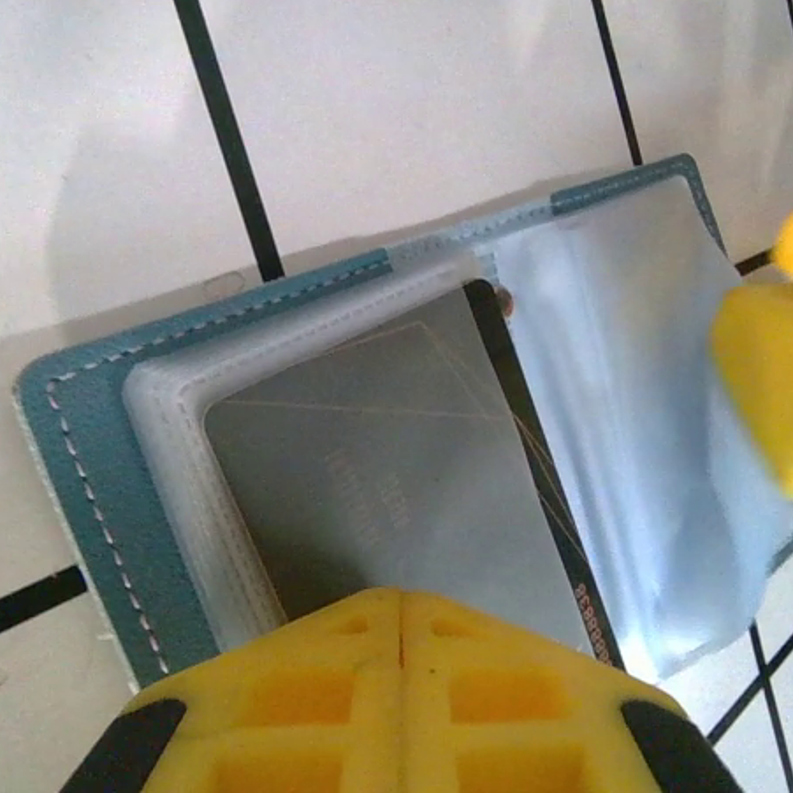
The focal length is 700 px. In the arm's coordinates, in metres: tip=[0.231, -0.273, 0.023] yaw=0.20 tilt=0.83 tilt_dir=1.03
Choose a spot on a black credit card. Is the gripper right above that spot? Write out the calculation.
Black credit card: at (385, 479)
Where the gripper would land: (330, 607)
Error right in the image ≈ 0.002 m
Error up in the image ≈ 0.020 m
Image right, in the arm's axes = (cos(yaw), sin(yaw)) = (cos(0.20), sin(0.20)) = (0.980, 0.199)
Image up, in the arm's axes = (-sin(yaw), cos(yaw)) = (-0.199, 0.980)
Move = error right × image right + error up × image up = 0.002 × (0.980, 0.199) + 0.020 × (-0.199, 0.980) = (-0.002, 0.020) m
Goal = tip + move = (0.231, -0.273) + (-0.002, 0.020) = (0.229, -0.253) m
Distance to move = √((-0.002)² + 0.020²) = 0.02010 m
Lined up (within 0.02 m)? 0.02010 ≥ 0.02, so no
